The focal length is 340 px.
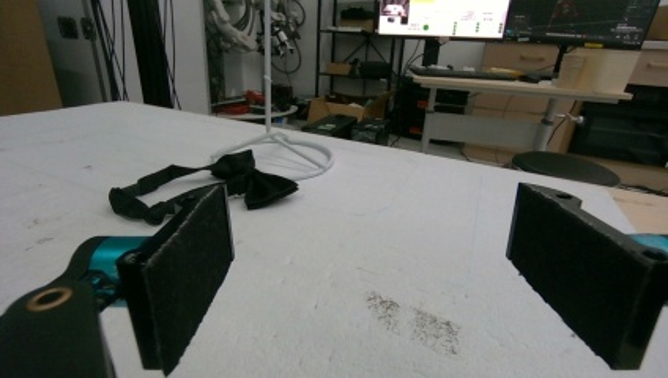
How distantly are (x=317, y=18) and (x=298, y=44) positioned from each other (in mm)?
338

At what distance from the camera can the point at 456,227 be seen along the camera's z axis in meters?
0.27

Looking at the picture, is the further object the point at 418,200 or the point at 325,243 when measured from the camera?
the point at 418,200

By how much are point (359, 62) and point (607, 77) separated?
2162 millimetres

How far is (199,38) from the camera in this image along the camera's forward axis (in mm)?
2231

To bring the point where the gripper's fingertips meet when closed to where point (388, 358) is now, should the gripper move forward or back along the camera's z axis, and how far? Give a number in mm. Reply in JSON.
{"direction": "forward", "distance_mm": 45}

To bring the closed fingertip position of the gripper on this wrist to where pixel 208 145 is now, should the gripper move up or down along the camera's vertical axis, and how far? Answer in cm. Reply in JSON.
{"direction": "up", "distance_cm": 6.1}

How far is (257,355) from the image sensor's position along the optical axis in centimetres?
15.6

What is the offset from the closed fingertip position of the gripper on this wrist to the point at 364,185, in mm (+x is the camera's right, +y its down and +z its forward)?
(22, -10, 228)

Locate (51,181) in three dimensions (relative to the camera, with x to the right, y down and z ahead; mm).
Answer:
(-259, -6, 311)

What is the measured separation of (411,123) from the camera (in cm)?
281.8

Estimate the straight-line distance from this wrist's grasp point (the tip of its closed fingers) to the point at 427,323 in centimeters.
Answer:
10.0

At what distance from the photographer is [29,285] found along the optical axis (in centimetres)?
18.8

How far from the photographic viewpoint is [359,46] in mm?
3229

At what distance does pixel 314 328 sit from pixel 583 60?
4.990ft

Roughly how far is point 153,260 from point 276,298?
5.41 inches

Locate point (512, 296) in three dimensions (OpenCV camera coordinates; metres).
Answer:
(0.105, 0.064, 0.200)

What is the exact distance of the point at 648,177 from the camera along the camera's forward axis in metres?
2.06

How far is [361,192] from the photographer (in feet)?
1.06

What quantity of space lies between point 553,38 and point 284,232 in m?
1.78

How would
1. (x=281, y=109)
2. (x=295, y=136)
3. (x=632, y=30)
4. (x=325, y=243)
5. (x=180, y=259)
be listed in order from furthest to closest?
(x=281, y=109)
(x=632, y=30)
(x=295, y=136)
(x=325, y=243)
(x=180, y=259)

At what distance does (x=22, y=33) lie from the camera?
1454 mm

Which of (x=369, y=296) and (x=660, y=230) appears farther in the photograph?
(x=660, y=230)

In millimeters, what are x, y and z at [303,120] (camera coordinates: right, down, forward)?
(-271, -609, 3071)

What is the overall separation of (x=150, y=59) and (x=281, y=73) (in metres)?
2.34

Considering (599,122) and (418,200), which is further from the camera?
(599,122)

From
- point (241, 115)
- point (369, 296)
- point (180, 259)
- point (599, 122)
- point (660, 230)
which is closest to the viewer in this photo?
point (180, 259)
